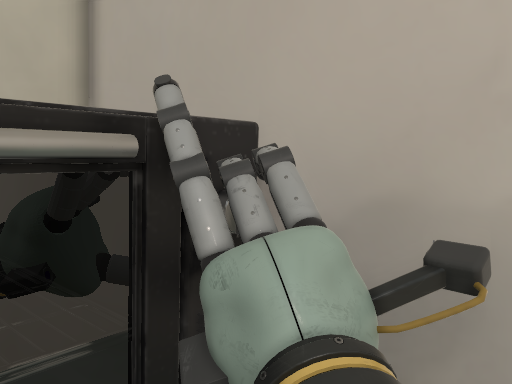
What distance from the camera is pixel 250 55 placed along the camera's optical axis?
1.374 ft

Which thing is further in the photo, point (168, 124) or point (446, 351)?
point (446, 351)

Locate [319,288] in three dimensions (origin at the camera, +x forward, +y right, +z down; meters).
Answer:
(0.178, 0.025, 0.039)

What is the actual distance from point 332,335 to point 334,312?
10 mm

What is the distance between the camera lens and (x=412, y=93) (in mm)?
321

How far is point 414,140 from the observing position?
1.056ft

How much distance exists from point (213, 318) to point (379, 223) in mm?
190

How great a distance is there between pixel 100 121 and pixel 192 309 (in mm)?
145

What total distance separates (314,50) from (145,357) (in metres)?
0.27

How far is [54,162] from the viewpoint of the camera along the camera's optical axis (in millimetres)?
227

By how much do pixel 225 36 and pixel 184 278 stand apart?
25.2 cm

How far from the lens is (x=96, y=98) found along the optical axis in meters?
0.60

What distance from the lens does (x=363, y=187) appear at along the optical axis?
350 mm

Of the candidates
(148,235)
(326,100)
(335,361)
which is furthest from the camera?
(326,100)

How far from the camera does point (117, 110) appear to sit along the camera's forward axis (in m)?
0.27

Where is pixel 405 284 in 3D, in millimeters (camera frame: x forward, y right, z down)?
(202, 68, 42)

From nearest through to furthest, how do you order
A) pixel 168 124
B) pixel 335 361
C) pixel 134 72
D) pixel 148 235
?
pixel 335 361 < pixel 168 124 < pixel 148 235 < pixel 134 72

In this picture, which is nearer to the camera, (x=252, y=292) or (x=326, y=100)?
(x=252, y=292)

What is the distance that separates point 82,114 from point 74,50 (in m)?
0.41

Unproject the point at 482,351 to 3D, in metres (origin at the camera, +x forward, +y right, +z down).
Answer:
(0.299, 0.153, 0.108)

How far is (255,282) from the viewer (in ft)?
0.59

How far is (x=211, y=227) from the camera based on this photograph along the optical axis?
0.21 meters

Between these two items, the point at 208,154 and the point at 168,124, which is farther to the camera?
the point at 208,154
